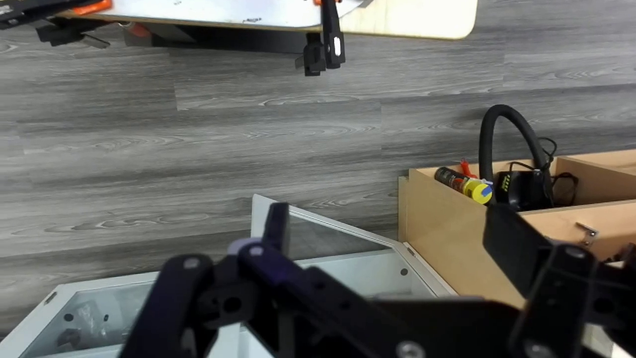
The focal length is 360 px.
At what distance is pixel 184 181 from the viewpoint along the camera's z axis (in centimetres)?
131.7

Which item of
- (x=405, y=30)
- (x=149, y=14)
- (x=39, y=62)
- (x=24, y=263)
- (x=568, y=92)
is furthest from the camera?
(x=568, y=92)

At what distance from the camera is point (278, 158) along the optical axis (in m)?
1.36

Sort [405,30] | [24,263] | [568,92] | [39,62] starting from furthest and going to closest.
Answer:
1. [568,92]
2. [24,263]
3. [39,62]
4. [405,30]

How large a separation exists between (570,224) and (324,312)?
1.23 meters

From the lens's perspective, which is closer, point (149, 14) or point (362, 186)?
point (149, 14)

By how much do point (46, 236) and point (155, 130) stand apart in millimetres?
545

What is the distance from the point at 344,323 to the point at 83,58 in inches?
54.47

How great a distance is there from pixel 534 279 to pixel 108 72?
135.8cm

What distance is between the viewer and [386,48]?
133.2 cm

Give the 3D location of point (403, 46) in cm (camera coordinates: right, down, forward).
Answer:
(30.6, -49.1, 134.1)

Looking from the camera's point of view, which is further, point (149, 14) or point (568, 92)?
point (568, 92)

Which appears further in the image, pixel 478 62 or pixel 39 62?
pixel 478 62

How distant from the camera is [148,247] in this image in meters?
1.35

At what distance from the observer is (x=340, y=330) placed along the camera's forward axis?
7.7 cm

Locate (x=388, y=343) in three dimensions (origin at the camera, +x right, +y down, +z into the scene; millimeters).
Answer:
(13, 32, 71)

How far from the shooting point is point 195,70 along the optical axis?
4.025ft

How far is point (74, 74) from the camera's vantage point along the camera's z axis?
116.8 cm

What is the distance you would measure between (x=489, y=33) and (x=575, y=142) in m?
0.64

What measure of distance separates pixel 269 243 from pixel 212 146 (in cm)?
124.4

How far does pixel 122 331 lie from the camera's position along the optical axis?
1.26 m

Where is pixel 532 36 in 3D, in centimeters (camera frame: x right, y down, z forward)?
(83.0, -56.2, 142.9)

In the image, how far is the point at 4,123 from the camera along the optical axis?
3.846 ft
